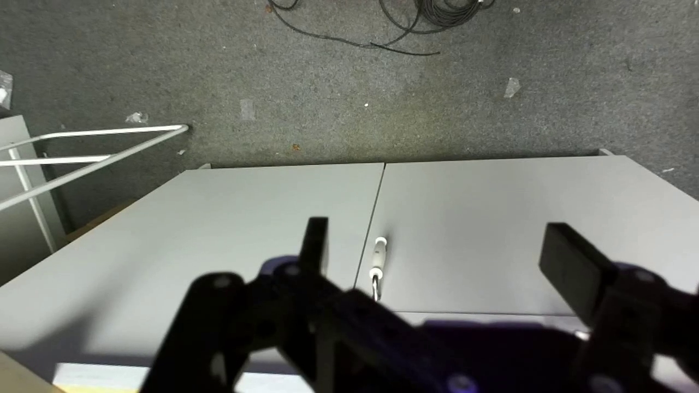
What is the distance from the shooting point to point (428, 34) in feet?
3.799

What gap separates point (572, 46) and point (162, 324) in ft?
3.892

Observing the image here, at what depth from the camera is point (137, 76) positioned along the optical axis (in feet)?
4.419

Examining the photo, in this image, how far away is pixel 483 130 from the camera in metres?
1.219

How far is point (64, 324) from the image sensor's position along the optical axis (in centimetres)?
59.7

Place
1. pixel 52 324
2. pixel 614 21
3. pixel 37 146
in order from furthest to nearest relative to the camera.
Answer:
pixel 37 146, pixel 614 21, pixel 52 324

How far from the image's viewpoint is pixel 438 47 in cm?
116.5

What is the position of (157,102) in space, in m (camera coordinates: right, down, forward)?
(-0.666, -0.321, 1.366)

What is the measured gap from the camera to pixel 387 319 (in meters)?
0.089

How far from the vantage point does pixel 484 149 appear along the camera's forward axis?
1.237 meters

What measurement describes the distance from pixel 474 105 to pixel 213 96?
2.749 ft

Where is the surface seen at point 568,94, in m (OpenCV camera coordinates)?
(0.616, -0.293, 1.148)

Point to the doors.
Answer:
[469, 218]

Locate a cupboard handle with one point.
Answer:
(379,258)

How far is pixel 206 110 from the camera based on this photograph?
4.428ft

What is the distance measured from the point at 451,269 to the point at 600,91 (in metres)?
0.862

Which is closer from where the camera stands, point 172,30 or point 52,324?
point 52,324

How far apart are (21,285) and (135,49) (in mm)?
880
